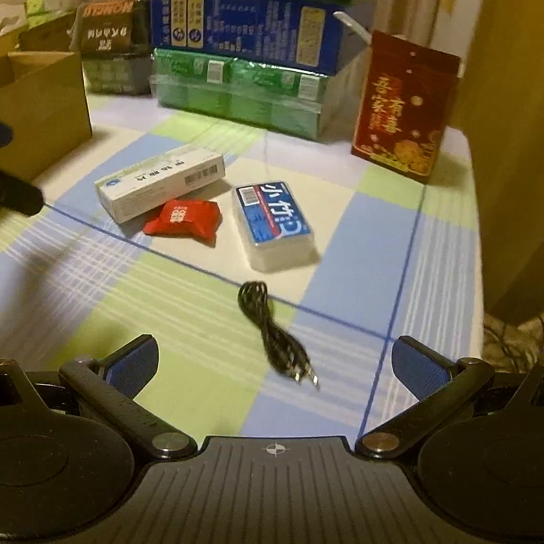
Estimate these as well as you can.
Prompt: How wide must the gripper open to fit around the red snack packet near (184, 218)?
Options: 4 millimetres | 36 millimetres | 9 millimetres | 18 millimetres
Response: 36 millimetres

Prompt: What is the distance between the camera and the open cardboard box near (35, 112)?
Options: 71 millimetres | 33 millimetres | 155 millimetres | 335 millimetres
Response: 335 millimetres

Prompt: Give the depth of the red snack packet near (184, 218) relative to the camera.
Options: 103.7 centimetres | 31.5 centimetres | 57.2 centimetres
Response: 31.5 centimetres

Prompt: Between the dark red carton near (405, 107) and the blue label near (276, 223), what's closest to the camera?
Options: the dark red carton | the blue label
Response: the blue label

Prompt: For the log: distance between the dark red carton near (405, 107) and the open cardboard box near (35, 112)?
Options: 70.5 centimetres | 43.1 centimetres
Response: 43.1 centimetres

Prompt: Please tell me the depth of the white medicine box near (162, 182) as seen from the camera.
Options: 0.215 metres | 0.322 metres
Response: 0.322 metres

